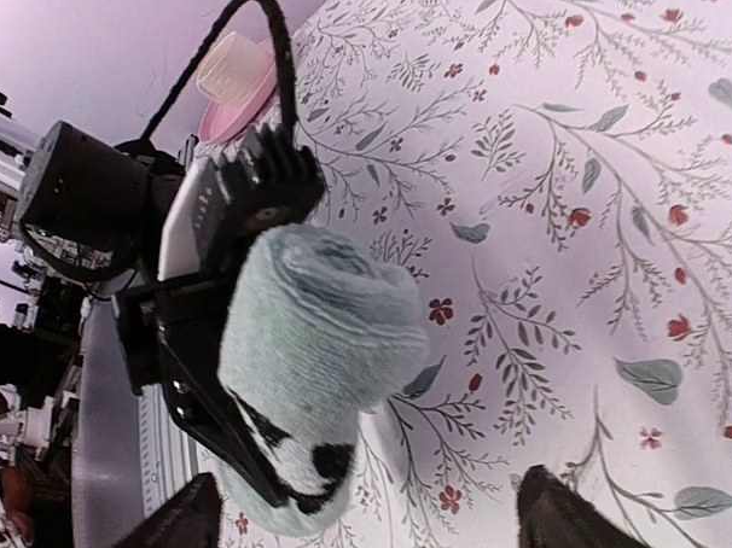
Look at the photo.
<question>how far to strafe and how far to raise or lower to aim at the blue towel at [326, 338]</question>
<answer>1.1 cm to the left; 2.9 cm up</answer>
<question>Forward gap along the approach axis between gripper tips and the blue towel at [326, 338]?</question>
<answer>2.9 cm</answer>
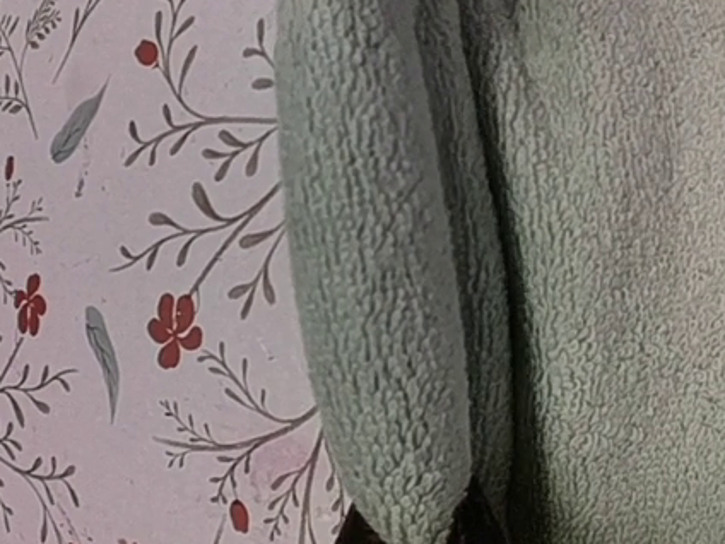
<question>how far to strafe and how far to raise or lower to aim at the green towel at [621, 190]</question>
<answer>3.6 cm to the right; 4.6 cm up</answer>
<question>Forward gap along the approach axis between gripper tips and the green towel at [621, 190]?</question>
<answer>2.9 cm</answer>
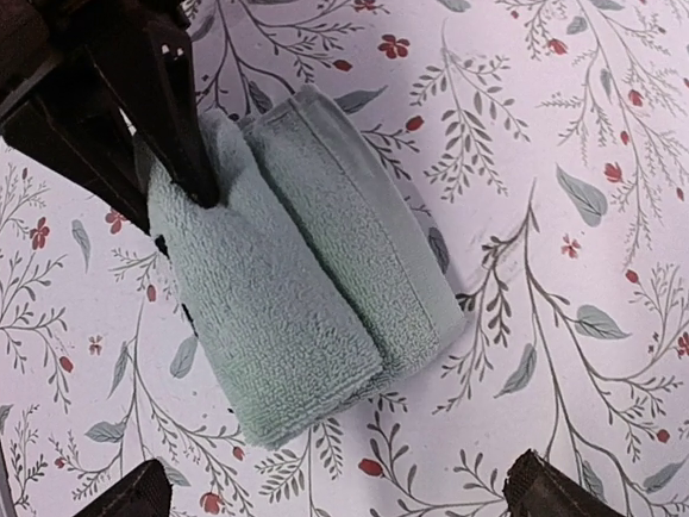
<question>how far to strafe and how far to raise or lower to aim at the green towel at [351, 215]</question>
<answer>0.6 cm to the right; 4.2 cm up</answer>
<question>Forward gap along the approach axis between gripper tips and the green towel at [351, 215]?</question>
<answer>9.1 cm</answer>
